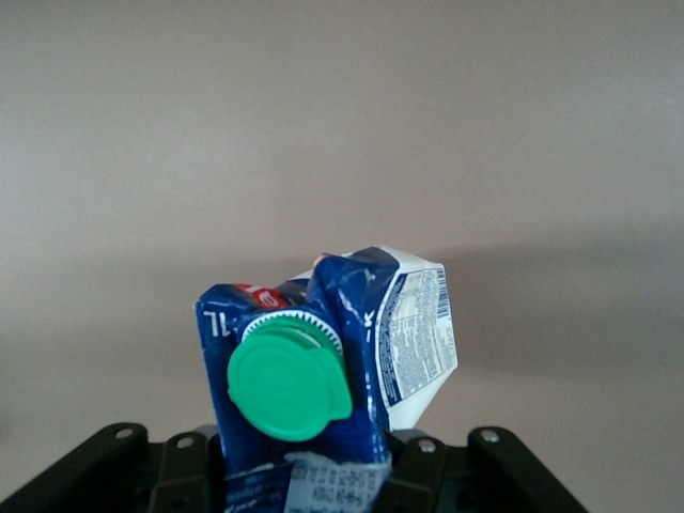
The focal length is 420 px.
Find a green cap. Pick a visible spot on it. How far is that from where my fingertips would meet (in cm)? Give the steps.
Where the fingertips would meet: at (317, 408), depth ≈ 16.4 cm
Green cap: at (289, 387), depth ≈ 9.9 cm
Ahead = object depth - fingertip depth = 9.9 - 16.4 = -6.5 cm
Right of the fingertips ≈ -0.2 cm
Down from the fingertips ≈ -2.9 cm
Distance = sqrt(ahead^2 + right^2 + down^2) = sqrt((-6.5)^2 + (-0.2)^2 + (-2.9)^2) = 7.1 cm
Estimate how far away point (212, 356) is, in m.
0.106
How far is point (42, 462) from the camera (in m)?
0.447
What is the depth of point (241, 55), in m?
0.331
